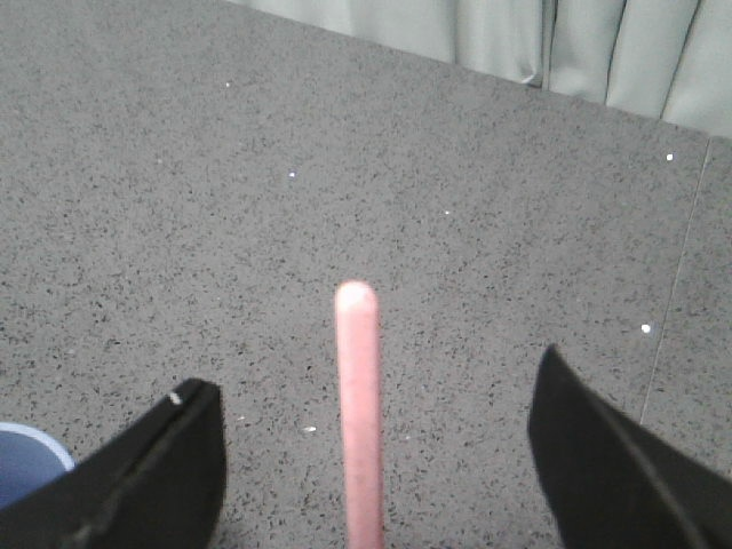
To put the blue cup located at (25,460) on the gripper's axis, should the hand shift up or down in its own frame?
Move the gripper down.

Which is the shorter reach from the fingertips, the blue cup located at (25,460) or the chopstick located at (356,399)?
The closer one is the chopstick.

